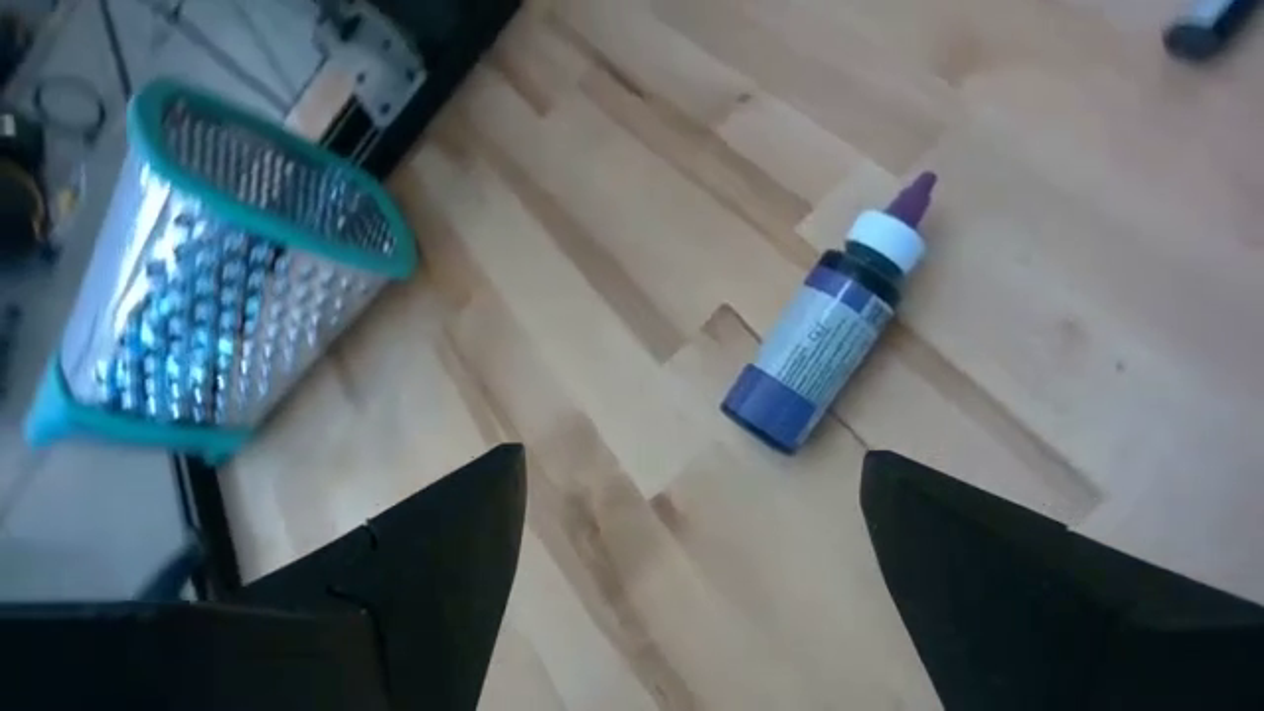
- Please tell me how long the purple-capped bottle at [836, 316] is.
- Approx. 121 mm
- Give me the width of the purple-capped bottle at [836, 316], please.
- Approx. 34 mm
